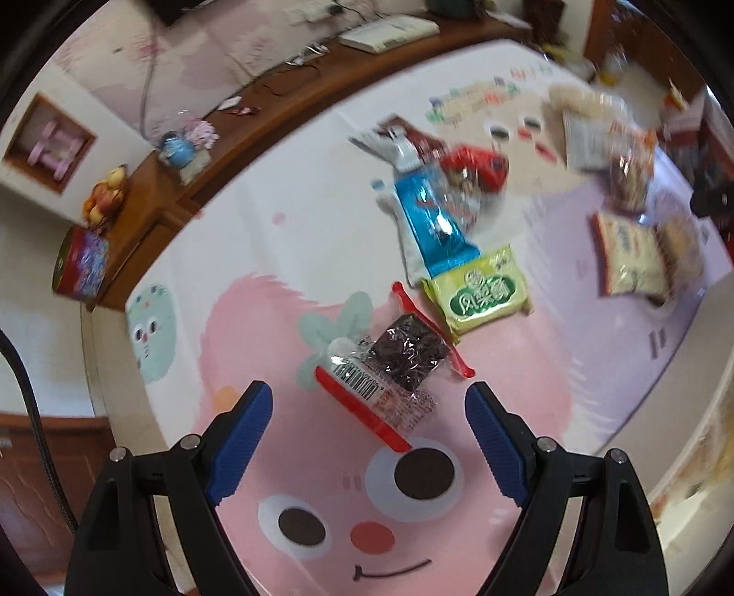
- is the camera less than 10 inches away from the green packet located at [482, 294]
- yes
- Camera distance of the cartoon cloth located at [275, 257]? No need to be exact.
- around 9 inches
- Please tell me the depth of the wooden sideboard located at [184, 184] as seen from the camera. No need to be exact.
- around 29 inches
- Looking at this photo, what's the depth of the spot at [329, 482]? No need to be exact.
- around 7 inches
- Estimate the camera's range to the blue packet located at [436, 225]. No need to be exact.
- around 7 inches
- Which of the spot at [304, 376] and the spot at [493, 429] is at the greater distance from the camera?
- the spot at [304, 376]
